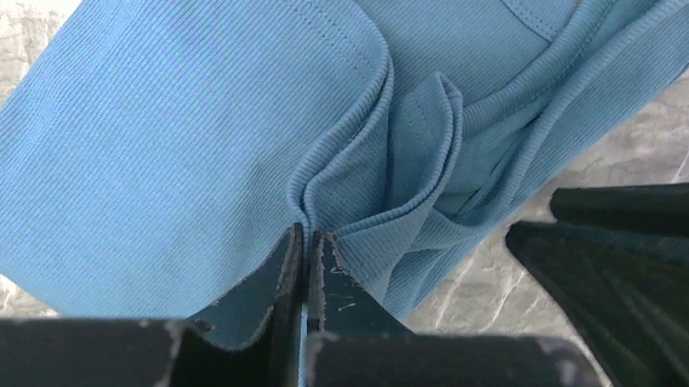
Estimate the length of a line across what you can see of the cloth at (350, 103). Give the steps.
Real size ≈ 25.5 cm
Edges: (5, 103), (644, 103)
Size in the image = 644 - 5 = 639 px
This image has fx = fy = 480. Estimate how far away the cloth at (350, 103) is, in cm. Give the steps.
Distance from the camera = focal length * real size / size in the image = 480 * 25.5 / 639 = 19.2 cm
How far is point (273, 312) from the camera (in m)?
0.083
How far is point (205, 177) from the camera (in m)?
0.171
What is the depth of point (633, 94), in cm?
19.8
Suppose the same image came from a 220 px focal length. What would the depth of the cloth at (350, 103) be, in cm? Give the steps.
Distance from the camera = focal length * real size / size in the image = 220 * 25.5 / 639 = 8.8 cm
